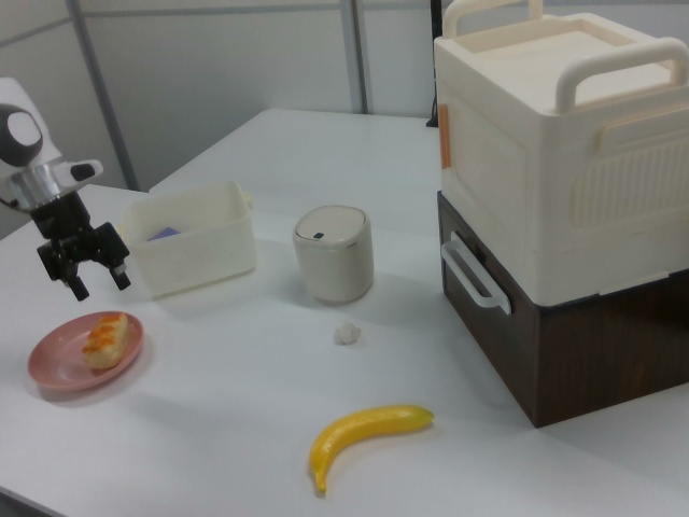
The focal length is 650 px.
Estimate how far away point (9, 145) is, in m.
0.849
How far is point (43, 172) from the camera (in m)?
0.945
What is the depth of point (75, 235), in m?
0.995
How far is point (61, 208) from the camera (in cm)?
96.7
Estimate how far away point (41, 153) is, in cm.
94.4
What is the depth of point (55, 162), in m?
0.959
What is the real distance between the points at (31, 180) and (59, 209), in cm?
5.6
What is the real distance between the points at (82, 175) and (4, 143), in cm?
14.1
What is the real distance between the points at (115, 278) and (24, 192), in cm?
17.9
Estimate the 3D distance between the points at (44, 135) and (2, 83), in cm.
8.7
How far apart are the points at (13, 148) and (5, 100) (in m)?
0.092
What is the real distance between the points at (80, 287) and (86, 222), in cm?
12.5
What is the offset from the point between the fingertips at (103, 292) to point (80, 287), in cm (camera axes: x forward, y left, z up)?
1.5, 4.4, 0.8
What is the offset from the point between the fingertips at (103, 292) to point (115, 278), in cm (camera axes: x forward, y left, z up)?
-3.6, -3.2, 2.3
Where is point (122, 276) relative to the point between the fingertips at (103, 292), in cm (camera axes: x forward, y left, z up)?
-3.5, -4.1, 2.7
